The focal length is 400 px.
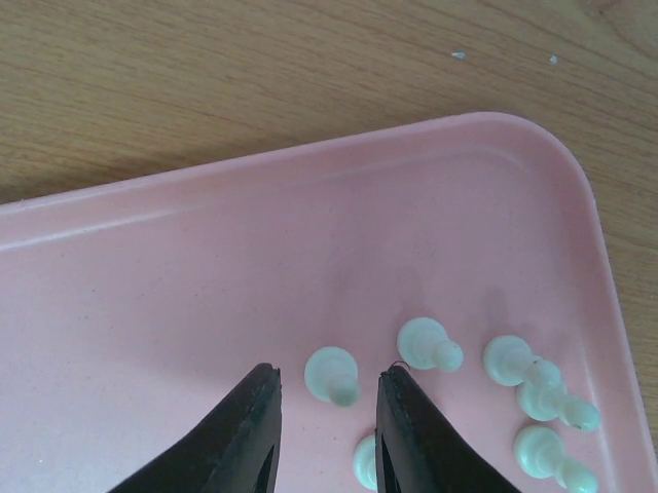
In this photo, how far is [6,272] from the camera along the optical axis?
0.111 meters

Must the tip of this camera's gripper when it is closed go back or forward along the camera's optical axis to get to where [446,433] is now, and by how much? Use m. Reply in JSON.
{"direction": "back", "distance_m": 0.034}

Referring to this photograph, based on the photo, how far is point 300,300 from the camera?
0.401ft

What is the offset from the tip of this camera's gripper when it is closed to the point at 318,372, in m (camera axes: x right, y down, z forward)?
(-0.004, 0.005, 0.027)

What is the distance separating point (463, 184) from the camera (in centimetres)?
13.1

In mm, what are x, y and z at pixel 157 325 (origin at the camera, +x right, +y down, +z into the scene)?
(-50, 23, 116)

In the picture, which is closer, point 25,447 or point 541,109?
point 25,447

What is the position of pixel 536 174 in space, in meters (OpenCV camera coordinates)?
(0.068, -0.024, 0.132)

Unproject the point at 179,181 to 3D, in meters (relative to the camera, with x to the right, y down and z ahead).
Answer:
(-0.041, -0.018, 0.109)

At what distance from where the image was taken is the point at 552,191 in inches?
5.18

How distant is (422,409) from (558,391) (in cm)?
7.7

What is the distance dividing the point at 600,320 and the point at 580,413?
0.034 metres

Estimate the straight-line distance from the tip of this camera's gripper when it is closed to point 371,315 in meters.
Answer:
0.034

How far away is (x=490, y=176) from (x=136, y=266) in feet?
0.374

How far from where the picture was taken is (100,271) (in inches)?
4.50

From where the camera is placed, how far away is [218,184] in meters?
0.115

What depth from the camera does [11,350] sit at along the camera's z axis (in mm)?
110

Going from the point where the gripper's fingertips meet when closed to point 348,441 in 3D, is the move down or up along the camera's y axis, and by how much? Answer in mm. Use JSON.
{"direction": "down", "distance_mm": 26}

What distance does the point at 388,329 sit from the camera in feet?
0.413

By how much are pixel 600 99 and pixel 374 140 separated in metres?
0.091

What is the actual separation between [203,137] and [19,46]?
57 mm

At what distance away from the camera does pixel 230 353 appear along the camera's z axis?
0.119 meters

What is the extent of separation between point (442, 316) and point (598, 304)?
51 millimetres

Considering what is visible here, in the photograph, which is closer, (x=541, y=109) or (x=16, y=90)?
(x=16, y=90)
